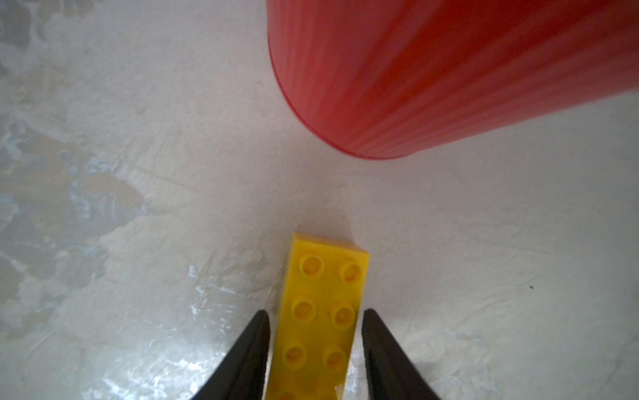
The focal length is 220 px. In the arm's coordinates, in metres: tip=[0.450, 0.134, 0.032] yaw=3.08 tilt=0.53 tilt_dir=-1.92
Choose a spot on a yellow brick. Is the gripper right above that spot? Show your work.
Yellow brick: pixel (324, 276)
Where the gripper would land: (317, 326)
Gap right in the picture ≈ 0.003 m
Gap up in the picture ≈ 0.020 m
Picture right, in the arm's axes = (cos(yaw), sin(yaw)) = (cos(3.08), sin(3.08)) = (-0.998, 0.062)
Picture up, in the arm's axes = (-sin(yaw), cos(yaw)) = (-0.062, -0.998)
Move = gap right × picture right + gap up × picture up = 0.003 × (-0.998, 0.062) + 0.020 × (-0.062, -0.998) = (-0.004, -0.020) m
Goal = tip + move = (0.450, 0.134) + (-0.004, -0.020) = (0.446, 0.114) m
Length of the move = √((-0.004)² + (-0.020)²) = 0.02040 m
Lined up (within 0.02 m)? 0.02040 ≥ 0.02, so no
